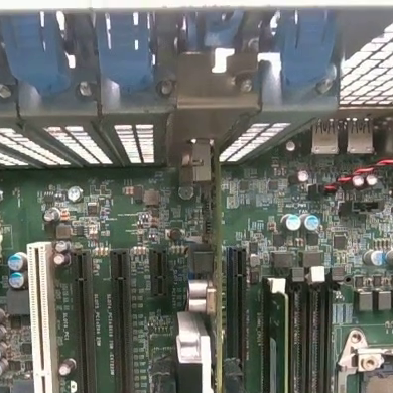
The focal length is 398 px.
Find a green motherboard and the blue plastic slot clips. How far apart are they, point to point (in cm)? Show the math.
Green motherboard: pixel (123, 201), depth ≈ 21.0 cm
Blue plastic slot clips: pixel (33, 49), depth ≈ 8.5 cm
Offset in the image plane ≈ 1.9 cm
Depth offset = 21.0 - 8.5 = 12.5 cm
Straight-line distance = √(offset in the image plane² + depth offset²) = √(1.9² + 12.5²) = 12.6 cm
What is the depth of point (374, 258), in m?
0.21
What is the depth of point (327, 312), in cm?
21.6
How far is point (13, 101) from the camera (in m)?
0.10
